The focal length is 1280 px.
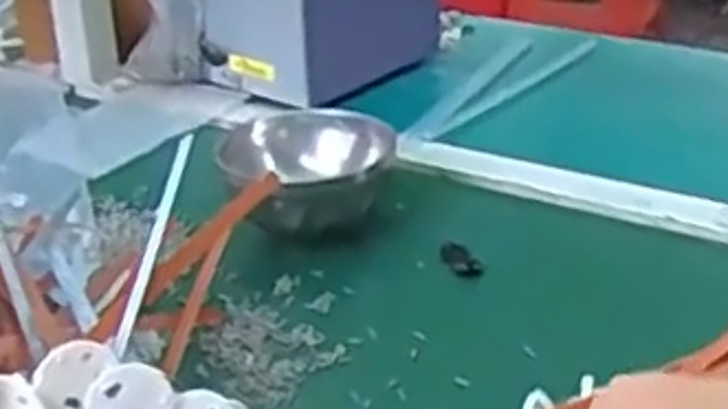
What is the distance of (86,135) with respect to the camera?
1125 mm

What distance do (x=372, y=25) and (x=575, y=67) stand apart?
0.213m

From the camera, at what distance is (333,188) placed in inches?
34.01

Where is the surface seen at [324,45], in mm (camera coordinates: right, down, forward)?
(-34, -137, 1102)

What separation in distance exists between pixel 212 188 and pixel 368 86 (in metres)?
0.310

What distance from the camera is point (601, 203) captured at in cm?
91.6

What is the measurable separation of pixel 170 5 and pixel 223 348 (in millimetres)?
480

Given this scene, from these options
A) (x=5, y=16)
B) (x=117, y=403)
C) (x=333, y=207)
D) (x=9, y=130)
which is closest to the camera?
(x=117, y=403)

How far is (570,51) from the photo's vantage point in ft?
4.116

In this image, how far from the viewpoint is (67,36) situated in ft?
3.900

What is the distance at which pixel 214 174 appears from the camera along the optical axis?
35.66 inches

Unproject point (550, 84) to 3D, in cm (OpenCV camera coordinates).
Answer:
(17.4, -11.2, 120.4)

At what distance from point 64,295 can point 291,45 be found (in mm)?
428

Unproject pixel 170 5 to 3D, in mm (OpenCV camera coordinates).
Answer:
(-178, -184, 1172)

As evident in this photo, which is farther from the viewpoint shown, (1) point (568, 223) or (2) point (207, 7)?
(2) point (207, 7)

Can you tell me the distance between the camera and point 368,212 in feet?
2.973

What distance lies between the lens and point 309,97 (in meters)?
1.104

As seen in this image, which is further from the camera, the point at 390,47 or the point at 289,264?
the point at 390,47

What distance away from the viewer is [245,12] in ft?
3.662

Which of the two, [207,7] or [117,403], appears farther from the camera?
[207,7]

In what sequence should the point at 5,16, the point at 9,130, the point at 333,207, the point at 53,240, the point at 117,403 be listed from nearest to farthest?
the point at 117,403
the point at 53,240
the point at 333,207
the point at 9,130
the point at 5,16

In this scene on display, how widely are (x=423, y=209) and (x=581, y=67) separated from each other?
1.167ft

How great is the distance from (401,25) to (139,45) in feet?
0.826
